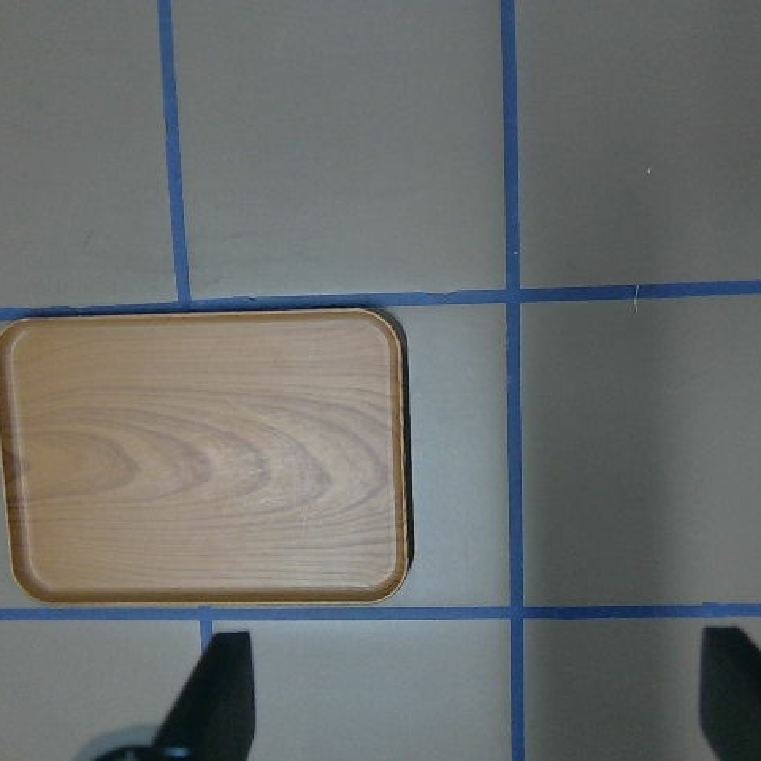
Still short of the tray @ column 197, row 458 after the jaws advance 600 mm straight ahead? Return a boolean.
false
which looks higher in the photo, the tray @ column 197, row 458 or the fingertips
The tray @ column 197, row 458 is higher in the photo.
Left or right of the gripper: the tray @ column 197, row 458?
Horizontally, the tray @ column 197, row 458 is offset from the gripper to the left.
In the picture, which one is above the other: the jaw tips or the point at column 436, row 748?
In the picture, the jaw tips are above the point at column 436, row 748.
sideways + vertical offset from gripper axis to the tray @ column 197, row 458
The sideways and vertical offset from the gripper's axis to the tray @ column 197, row 458 is 177 mm left and 42 mm down.
